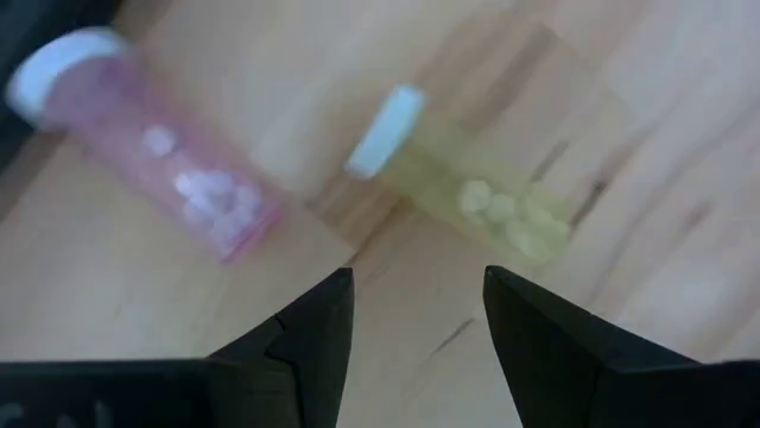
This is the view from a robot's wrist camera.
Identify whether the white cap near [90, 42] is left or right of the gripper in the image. left
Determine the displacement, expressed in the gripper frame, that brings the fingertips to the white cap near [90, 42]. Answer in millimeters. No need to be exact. left by 87 mm, then up by 64 mm, then forward by 13 mm
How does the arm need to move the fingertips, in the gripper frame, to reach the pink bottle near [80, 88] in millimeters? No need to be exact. left by 92 mm, then up by 53 mm, then forward by 11 mm
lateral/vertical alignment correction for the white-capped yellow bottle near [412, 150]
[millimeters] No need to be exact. left by 1 mm, then up by 34 mm
